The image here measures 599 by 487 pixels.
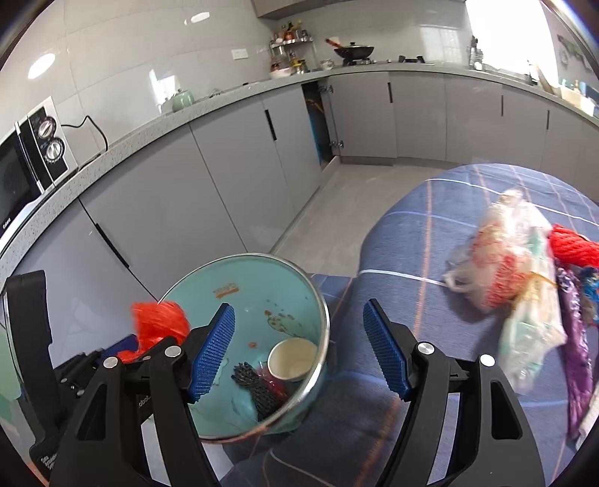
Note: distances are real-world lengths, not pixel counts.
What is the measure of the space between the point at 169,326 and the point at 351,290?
0.169 metres

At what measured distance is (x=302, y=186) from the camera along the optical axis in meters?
1.257

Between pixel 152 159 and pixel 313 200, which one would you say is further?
pixel 313 200

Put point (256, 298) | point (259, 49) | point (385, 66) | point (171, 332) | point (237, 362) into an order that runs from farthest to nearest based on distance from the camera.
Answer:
1. point (259, 49)
2. point (385, 66)
3. point (237, 362)
4. point (256, 298)
5. point (171, 332)

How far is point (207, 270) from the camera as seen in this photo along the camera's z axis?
0.290 meters

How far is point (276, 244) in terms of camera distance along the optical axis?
1134 millimetres

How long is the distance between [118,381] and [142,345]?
13.8 centimetres

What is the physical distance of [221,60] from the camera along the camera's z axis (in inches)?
45.25

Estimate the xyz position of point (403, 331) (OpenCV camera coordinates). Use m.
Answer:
(0.044, 0.035, 0.082)

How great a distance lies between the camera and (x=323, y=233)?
121.6 centimetres

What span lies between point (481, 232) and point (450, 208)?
4.10 inches

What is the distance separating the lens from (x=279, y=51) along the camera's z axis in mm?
1494

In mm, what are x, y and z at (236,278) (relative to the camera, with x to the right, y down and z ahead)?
(-81, 44, 305)

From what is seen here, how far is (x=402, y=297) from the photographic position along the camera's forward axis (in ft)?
0.548

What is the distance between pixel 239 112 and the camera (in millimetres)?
744

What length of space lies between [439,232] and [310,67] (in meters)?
2.235

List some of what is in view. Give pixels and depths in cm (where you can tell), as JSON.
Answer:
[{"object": "purple wrapper", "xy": [580, 360]}, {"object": "paper cup", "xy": [294, 360], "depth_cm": 30.2}, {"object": "cloth", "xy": [430, 240], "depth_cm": 20.1}]

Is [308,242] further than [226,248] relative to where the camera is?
Yes
